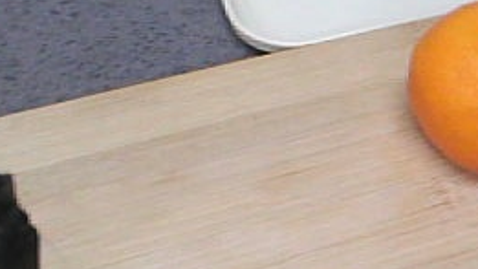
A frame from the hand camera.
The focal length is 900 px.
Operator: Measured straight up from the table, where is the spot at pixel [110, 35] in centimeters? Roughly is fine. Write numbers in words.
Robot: zero centimetres
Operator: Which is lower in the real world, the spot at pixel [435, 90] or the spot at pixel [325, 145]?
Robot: the spot at pixel [325, 145]
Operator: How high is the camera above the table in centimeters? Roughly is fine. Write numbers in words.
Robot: thirty-one centimetres
